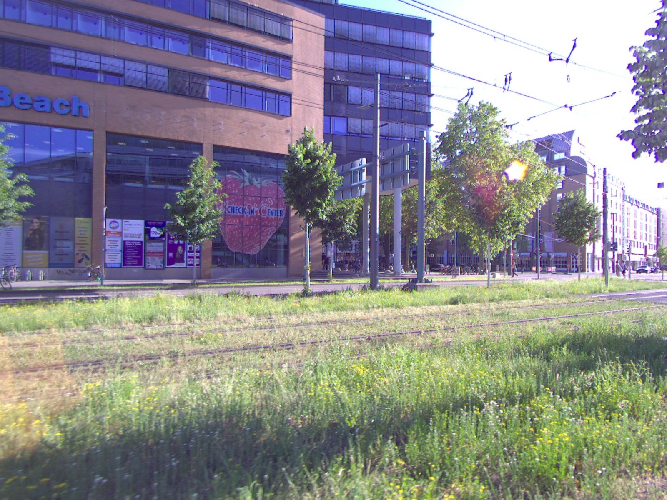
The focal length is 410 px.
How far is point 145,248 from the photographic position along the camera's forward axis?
30667 millimetres

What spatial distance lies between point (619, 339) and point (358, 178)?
18.4 metres

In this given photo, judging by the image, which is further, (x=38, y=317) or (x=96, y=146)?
(x=96, y=146)

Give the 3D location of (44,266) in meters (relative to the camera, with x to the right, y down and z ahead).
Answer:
(-20.09, 1.14, 27.97)

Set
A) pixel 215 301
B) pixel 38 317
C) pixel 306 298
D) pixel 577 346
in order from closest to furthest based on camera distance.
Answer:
pixel 577 346, pixel 38 317, pixel 215 301, pixel 306 298

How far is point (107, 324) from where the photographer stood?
9.34 metres

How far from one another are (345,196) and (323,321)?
69.6 feet

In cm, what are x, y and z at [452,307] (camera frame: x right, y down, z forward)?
(395, 183, 1368)

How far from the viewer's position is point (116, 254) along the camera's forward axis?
29.8 metres

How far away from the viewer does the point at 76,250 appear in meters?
28.8

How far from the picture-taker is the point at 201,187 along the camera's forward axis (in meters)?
26.1

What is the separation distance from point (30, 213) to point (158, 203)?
8.24 meters

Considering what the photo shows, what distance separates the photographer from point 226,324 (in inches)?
385

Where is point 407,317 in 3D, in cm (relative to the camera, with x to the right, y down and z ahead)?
(203, 179, 1129)

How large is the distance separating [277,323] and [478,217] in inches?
606

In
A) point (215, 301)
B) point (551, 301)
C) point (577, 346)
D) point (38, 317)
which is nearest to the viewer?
point (577, 346)

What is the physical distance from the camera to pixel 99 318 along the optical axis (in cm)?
998

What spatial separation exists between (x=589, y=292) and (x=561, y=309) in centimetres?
792

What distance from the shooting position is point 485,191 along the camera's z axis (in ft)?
70.1

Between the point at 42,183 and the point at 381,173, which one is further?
the point at 42,183

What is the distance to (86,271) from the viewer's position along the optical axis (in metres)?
28.4

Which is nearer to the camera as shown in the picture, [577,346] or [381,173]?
[577,346]

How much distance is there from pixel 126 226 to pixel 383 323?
2614cm
